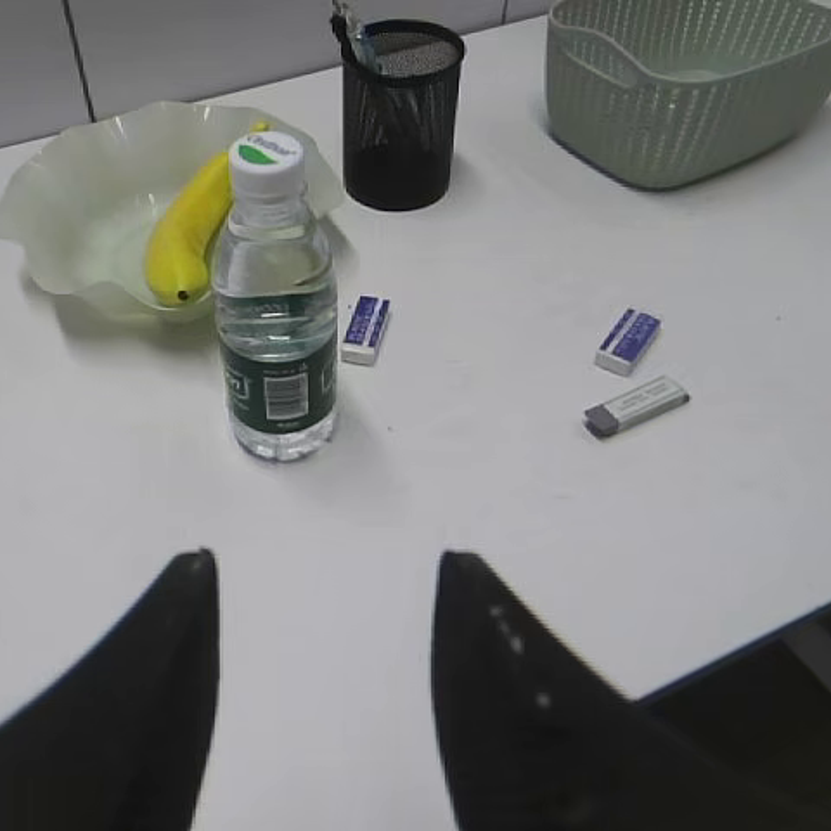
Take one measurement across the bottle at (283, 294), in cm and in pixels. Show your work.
Actual size ≈ 5.3 cm
Edges: (216, 300), (335, 291)
Apparent size = √((335 - 216)² + (300 - 291)²) = 119 px
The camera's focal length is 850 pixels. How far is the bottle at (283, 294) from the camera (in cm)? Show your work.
Depth = focal length × actual size / apparent size = 850 × 5.3 / 119 = 37.9 cm
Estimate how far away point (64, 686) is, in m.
0.083
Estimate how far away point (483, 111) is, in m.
0.688
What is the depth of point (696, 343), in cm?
49.6
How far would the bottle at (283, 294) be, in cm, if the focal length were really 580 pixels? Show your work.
Depth = focal length × actual size / apparent size = 580 × 5.3 / 119 = 25.8 cm
